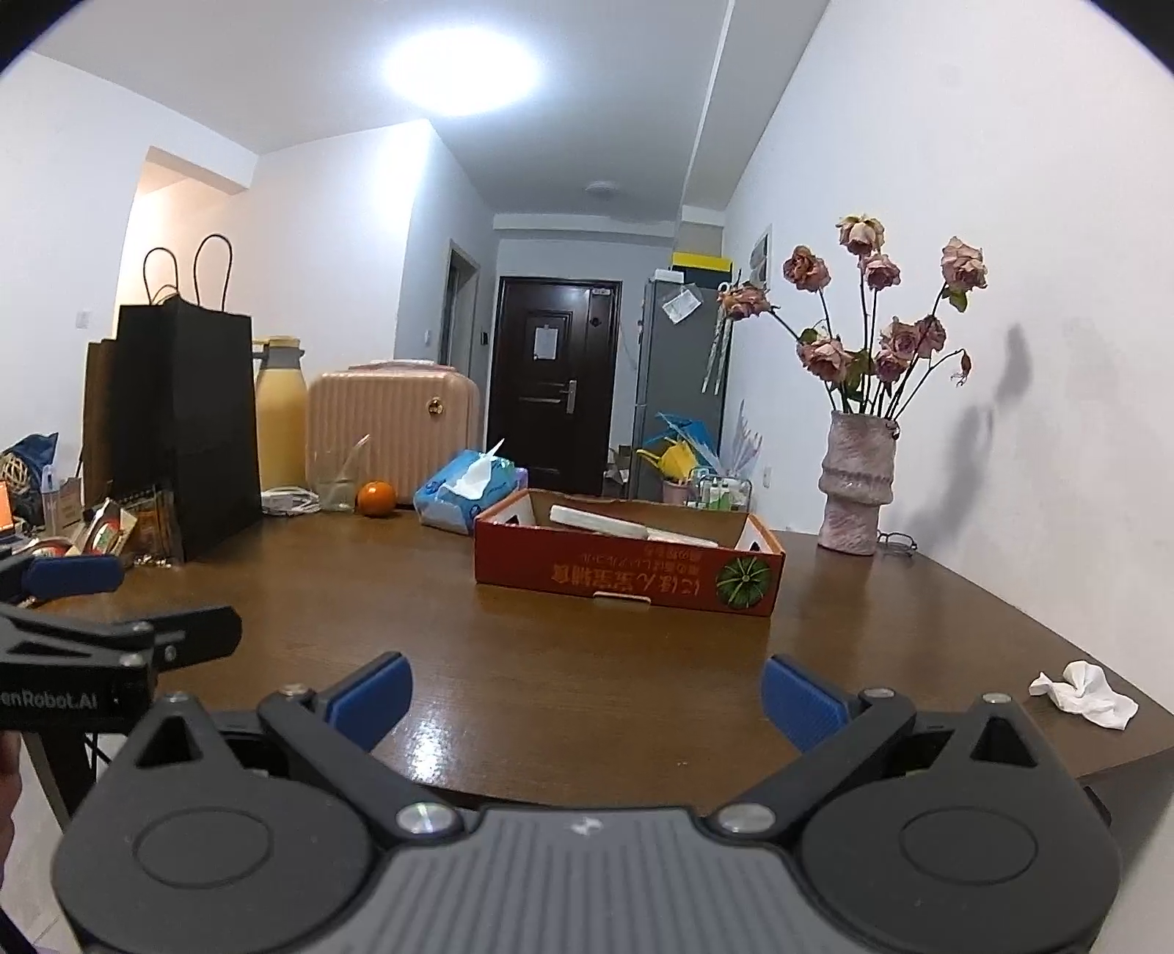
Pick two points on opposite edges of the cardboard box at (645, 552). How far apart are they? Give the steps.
True span ~ 32.5 cm
Endpoints: (474, 532), (782, 568)
Span in pixels = sqrt((782 - 474)**2 + (568 - 532)**2) = 310 px
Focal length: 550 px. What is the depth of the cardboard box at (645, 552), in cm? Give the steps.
Depth = focal length * true span / span in pixels = 550 * 32.5 / 310 = 57.7 cm
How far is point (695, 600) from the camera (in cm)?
55.8
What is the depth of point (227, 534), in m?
0.65
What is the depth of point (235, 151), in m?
2.43
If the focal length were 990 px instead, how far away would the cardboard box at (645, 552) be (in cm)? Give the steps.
Depth = focal length * true span / span in pixels = 990 * 32.5 / 310 = 103.8 cm
